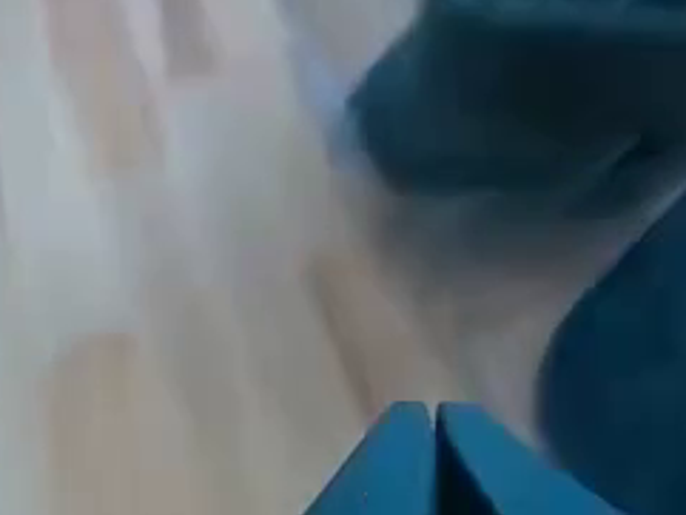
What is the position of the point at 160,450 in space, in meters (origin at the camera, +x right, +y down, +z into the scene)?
(-0.078, 0.083, 0.394)

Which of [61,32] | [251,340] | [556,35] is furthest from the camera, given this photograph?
[61,32]

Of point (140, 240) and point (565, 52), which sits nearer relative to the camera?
point (565, 52)

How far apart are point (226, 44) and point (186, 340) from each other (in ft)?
0.573

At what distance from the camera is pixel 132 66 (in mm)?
497

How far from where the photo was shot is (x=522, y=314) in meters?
0.428

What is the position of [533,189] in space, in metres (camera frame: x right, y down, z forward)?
(0.089, -0.031, 0.428)

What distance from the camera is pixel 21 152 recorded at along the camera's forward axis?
1.539 feet

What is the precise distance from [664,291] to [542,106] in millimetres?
89

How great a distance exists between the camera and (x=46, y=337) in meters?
0.420

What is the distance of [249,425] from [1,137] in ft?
0.661

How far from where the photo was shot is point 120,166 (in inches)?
18.34

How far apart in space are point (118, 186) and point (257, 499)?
6.82 inches

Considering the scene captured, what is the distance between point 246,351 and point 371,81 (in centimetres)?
15.0

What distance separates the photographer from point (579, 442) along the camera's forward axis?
0.373m

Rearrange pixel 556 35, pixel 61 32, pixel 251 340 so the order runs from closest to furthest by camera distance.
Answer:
pixel 556 35, pixel 251 340, pixel 61 32

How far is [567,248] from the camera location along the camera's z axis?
445mm

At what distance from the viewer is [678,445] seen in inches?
13.16

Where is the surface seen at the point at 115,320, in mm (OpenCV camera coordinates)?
(-104, 29, 424)

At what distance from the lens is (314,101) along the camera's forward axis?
48.7 cm

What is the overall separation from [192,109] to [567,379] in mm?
237

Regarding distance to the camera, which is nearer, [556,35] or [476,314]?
[556,35]
